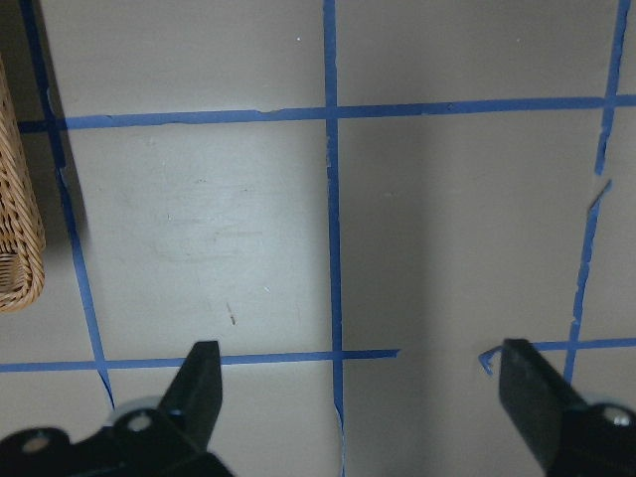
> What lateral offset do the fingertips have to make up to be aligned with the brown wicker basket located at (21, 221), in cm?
25.4 left
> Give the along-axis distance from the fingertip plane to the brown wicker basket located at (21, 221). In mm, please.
202
